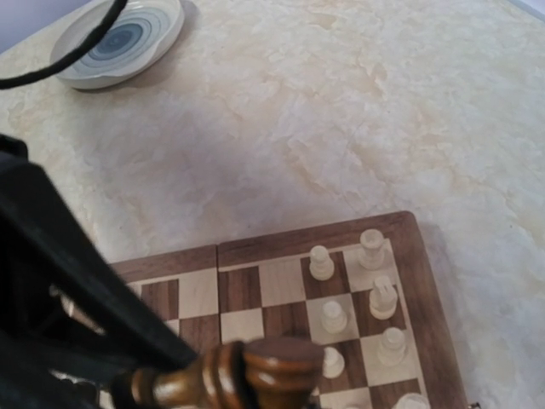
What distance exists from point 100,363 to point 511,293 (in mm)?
271

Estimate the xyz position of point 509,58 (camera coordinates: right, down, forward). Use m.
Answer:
(0.242, -0.147, 0.391)

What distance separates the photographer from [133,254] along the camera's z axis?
358 millimetres

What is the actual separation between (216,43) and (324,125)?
0.193 metres

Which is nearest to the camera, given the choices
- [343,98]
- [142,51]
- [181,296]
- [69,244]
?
[69,244]

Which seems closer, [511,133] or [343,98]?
[511,133]

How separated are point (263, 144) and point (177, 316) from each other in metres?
0.176

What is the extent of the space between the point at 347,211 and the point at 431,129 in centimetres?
11.0

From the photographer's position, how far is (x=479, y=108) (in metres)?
0.365

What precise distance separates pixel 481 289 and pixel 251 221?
18.2 cm

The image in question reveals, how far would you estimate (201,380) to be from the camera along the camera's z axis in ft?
0.270

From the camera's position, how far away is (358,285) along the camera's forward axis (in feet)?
0.915

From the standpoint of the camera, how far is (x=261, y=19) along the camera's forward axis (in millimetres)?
501

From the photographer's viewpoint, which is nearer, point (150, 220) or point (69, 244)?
point (69, 244)

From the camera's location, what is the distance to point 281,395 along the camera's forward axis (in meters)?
0.078

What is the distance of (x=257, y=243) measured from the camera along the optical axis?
310 millimetres

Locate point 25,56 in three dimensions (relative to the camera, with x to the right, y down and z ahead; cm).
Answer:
(-36.7, -22.4, 58.8)

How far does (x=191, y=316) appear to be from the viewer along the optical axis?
29.0 cm

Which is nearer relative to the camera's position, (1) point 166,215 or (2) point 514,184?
(2) point 514,184

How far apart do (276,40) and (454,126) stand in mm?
223

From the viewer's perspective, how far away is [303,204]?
35.0cm

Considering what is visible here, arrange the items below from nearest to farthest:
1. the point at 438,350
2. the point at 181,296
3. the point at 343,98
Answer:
1. the point at 438,350
2. the point at 181,296
3. the point at 343,98

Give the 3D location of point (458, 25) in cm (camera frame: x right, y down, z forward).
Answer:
(20.6, -19.4, 43.0)
